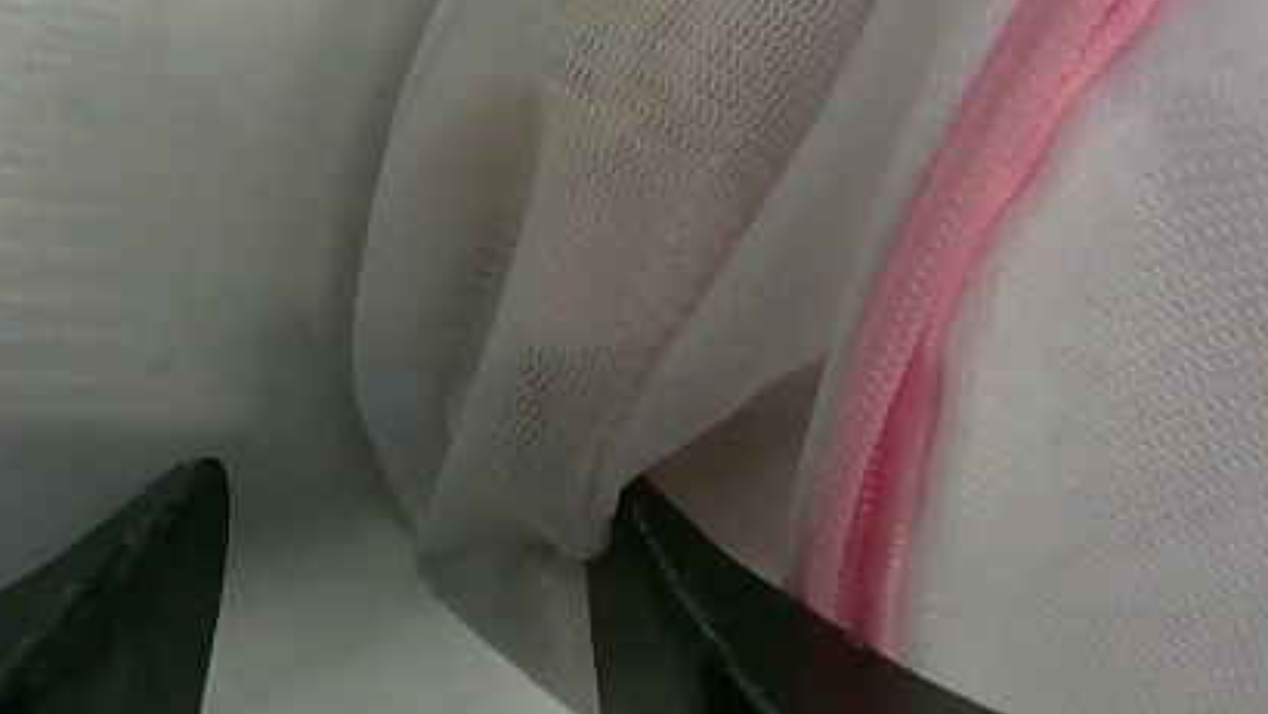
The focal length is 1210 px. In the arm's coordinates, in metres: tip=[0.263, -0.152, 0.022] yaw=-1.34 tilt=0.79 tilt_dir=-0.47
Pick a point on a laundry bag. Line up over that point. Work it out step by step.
Laundry bag: pixel (923, 146)
Going straight down, the gripper lands at: (420, 480)
Offset right in the picture ~ 0.008 m
Offset up in the picture ~ 0.050 m
Picture right, in the arm's axes = (cos(yaw), sin(yaw)) = (cos(-1.34), sin(-1.34)) = (0.229, -0.973)
Picture up, in the arm's axes = (-sin(yaw), cos(yaw)) = (0.973, 0.229)
Move = offset right * picture right + offset up * picture up = 0.008 * (0.229, -0.973) + 0.050 * (0.973, 0.229) = (0.050, 0.004) m
Goal = tip + move = (0.263, -0.152) + (0.050, 0.004) = (0.313, -0.148) m
Distance to move = sqrt(0.050**2 + 0.004**2) = 0.050 m
Lined up before moving (within 0.02 m)? 0.050 >= 0.02, so no
